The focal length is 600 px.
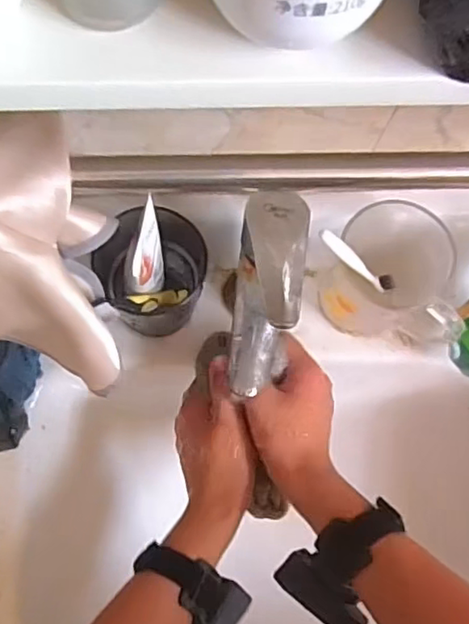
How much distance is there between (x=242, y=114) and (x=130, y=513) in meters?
0.380

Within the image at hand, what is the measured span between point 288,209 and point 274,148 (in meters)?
0.062

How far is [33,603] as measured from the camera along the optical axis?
489 mm

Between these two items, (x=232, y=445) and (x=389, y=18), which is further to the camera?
(x=232, y=445)

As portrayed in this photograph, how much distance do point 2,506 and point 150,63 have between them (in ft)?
1.325

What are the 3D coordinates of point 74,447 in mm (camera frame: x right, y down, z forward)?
(-152, 129, 549)

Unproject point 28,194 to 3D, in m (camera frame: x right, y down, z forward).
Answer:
(-0.095, -0.053, 0.273)

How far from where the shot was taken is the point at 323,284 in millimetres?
570

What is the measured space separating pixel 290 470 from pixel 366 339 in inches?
6.85

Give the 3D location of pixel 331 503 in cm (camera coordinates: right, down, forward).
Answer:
(6.6, 13.4, 41.6)

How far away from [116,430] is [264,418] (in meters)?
0.192

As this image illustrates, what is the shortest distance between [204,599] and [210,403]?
146 millimetres

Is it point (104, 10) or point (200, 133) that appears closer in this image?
point (104, 10)

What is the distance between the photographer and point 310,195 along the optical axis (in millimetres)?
522

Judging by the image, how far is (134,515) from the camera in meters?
0.575

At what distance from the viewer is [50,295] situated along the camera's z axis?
0.984 feet

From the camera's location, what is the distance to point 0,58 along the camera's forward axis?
21.1cm

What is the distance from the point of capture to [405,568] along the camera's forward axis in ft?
1.241

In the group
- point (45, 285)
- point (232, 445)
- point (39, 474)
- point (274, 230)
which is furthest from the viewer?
point (39, 474)

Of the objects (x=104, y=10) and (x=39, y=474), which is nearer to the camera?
(x=104, y=10)

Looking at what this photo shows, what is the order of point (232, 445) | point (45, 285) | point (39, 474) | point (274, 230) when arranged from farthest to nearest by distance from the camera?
point (39, 474) → point (232, 445) → point (274, 230) → point (45, 285)

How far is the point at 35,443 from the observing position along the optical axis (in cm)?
51.6

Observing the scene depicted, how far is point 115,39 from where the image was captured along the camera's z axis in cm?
21.4
